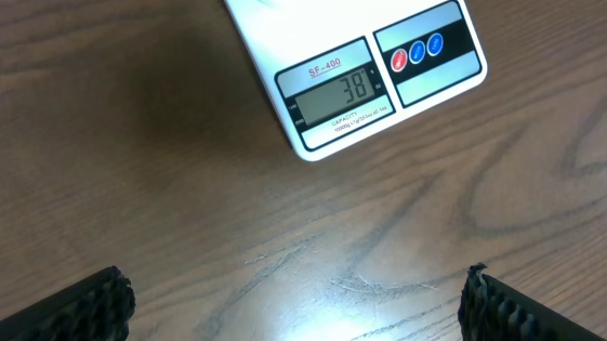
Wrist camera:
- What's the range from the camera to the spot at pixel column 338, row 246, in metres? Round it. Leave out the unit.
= 0.24
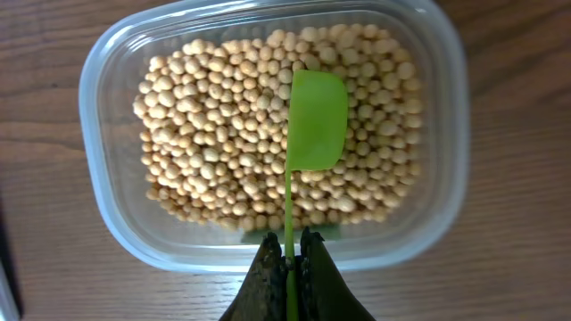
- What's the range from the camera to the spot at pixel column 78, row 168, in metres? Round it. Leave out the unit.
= 0.21
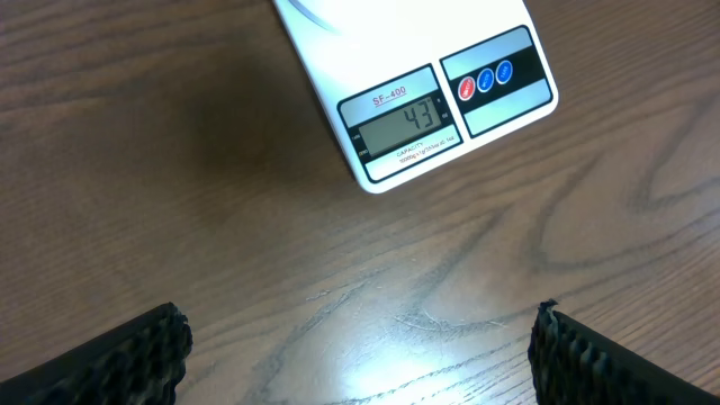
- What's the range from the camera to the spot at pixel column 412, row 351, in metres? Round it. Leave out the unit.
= 0.24
